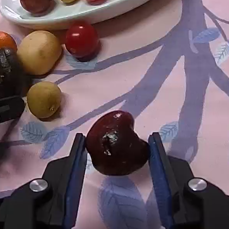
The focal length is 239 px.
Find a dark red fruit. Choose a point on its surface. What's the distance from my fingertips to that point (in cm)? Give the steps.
Where the fingertips would meet: at (121, 145), depth ~ 12.9 cm
Dark red fruit: at (116, 148), depth ~ 10.9 cm
Ahead = object depth - fingertip depth = 10.9 - 12.9 = -2.0 cm
Right of the fingertips ~ -0.2 cm
Down from the fingertips ~ -0.4 cm
Straight-line distance = sqrt(ahead**2 + right**2 + down**2) = sqrt((-2.0)**2 + (-0.2)**2 + (-0.4)**2) = 2.0 cm
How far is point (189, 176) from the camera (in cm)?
8.3
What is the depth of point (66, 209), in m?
0.07
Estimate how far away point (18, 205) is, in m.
0.06
